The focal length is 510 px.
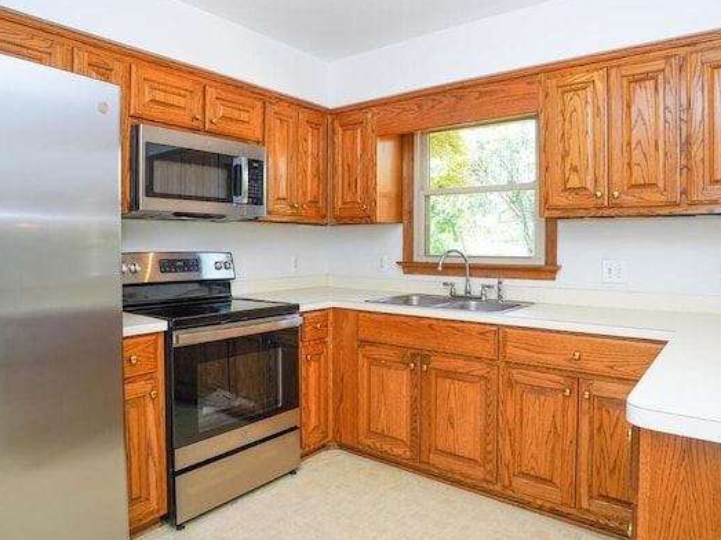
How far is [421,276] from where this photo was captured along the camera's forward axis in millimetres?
3273

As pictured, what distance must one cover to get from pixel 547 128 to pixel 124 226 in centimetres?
217

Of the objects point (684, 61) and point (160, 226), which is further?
point (160, 226)

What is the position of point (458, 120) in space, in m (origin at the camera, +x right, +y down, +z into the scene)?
(0.54, -0.83, 2.77)

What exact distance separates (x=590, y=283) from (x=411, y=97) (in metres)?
1.45

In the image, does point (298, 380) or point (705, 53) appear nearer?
point (705, 53)

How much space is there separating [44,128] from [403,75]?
1997 millimetres

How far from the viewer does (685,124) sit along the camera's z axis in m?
2.07

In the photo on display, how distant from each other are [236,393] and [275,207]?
1.08 meters

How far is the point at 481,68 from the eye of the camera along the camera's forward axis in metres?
2.66

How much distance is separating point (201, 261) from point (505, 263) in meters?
1.73

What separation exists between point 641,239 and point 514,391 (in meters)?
0.98

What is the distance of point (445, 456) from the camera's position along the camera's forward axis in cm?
259

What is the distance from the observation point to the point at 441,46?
9.26ft

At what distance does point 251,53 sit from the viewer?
2.88 metres

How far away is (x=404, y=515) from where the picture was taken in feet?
7.66

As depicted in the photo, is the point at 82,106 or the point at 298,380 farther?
the point at 298,380

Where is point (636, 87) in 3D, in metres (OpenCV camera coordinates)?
(1.22, -0.81, 2.19)

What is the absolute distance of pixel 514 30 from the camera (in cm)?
255

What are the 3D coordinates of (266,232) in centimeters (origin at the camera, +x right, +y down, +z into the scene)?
(-61, -25, 333)

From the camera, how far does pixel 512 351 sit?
91.9 inches

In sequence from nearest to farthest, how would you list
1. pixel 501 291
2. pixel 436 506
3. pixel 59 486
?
pixel 59 486 < pixel 436 506 < pixel 501 291

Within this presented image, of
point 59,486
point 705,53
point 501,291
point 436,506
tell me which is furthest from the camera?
point 501,291
